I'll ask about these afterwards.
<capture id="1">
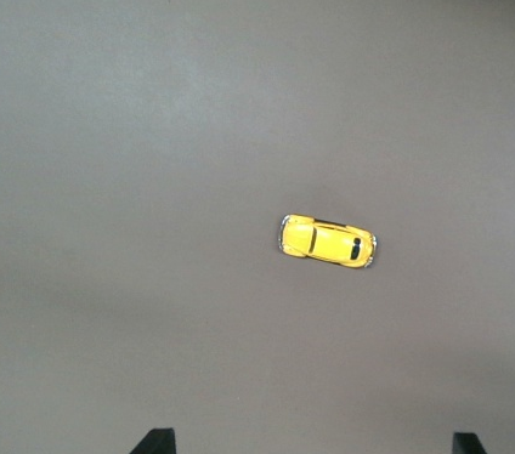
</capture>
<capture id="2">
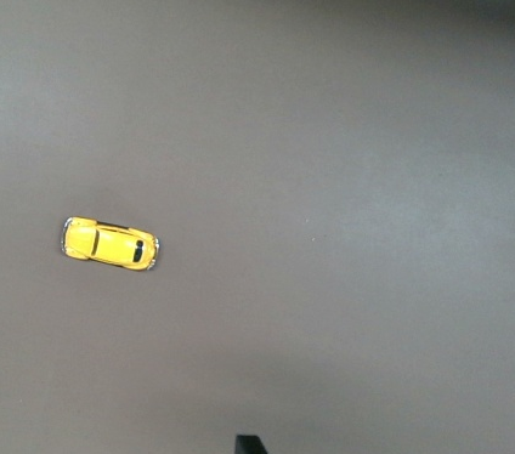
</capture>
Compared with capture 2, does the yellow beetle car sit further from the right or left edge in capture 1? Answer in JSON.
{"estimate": "left"}
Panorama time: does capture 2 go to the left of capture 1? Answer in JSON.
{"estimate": "no"}
